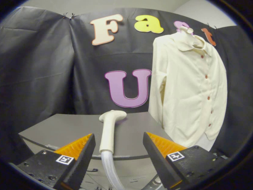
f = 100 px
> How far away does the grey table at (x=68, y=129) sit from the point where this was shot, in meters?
Estimated at 0.312 m.
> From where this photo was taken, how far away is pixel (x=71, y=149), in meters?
That's 0.086 m.
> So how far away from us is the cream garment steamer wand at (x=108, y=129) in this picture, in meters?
About 0.252 m from the camera.
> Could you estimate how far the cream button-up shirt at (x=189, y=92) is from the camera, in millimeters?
It's 312 mm away.
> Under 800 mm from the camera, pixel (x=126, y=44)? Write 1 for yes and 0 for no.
1
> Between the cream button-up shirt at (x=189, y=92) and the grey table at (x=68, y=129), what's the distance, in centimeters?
About 47.7 cm, straight-line.
